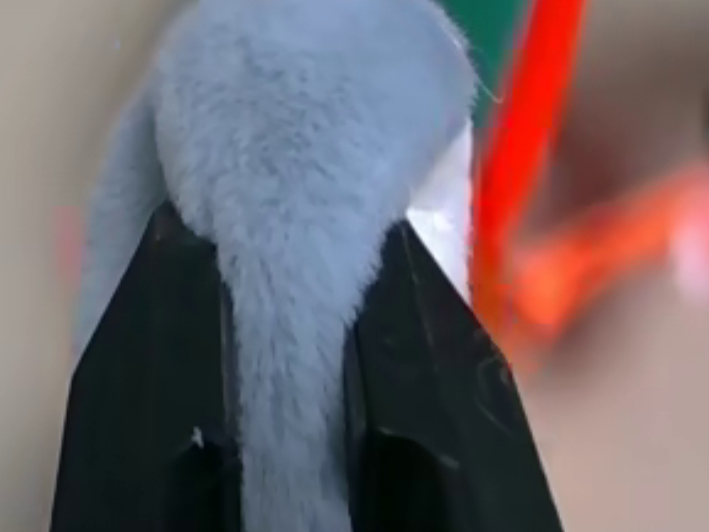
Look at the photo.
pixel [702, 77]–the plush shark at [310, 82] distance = 352mm
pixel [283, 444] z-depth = 101mm
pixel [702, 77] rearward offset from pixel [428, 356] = 339mm
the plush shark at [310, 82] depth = 127mm
